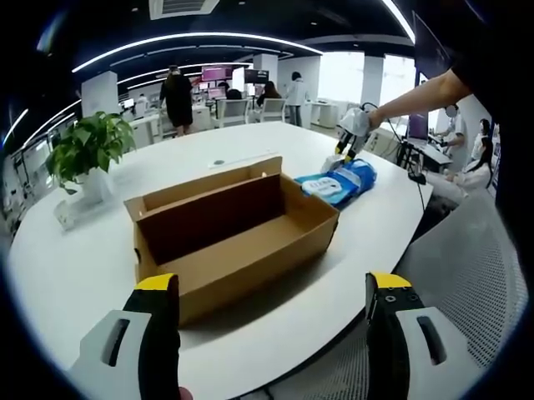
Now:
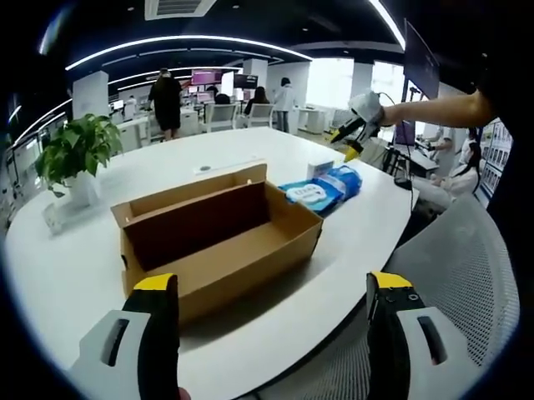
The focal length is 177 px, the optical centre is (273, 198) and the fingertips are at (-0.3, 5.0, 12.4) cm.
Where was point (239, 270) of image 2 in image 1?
[255, 262]
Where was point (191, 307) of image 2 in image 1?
[206, 299]
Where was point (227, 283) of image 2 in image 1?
[241, 276]
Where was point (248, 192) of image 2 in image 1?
[263, 184]
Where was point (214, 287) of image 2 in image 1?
[228, 280]
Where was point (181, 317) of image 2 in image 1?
[185, 315]
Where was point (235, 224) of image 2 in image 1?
[250, 217]
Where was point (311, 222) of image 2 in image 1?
[327, 215]
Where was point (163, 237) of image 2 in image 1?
[177, 231]
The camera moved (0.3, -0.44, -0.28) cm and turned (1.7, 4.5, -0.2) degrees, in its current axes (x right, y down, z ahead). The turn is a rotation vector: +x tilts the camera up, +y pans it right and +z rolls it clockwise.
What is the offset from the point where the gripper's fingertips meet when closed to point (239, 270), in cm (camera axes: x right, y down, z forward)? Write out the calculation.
In image 1: (255, 262)
Lens distortion: small
With the camera's turn undone = (255, 262) rotated by (-1.7, -4.5, 0.2) degrees = (240, 269)
Disparity in x = 240 - 239 = 1 px, too small to triangulate
Depth ~ 18.0 cm
Right of the camera ~ -3.7 cm
Down from the camera ~ 8.0 cm
Offset = (right, down, depth) - fingertips = (-3.7, 8.0, 18.0) - (-0.3, 5.0, 12.4) = (-3.4, 3.0, 5.6) cm
Between the fingers? no
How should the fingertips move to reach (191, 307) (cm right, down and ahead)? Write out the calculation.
In image 1: (206, 299)
Lens distortion: too large to triangulate
Depth ~ 15.7 cm
Right of the camera ~ -9.4 cm
Down from the camera ~ 12.5 cm
Offset = (right, down, depth) - fingertips = (-9.4, 12.5, 15.7) - (-0.3, 5.0, 12.4) = (-9.1, 7.5, 3.3) cm
Between the fingers? no
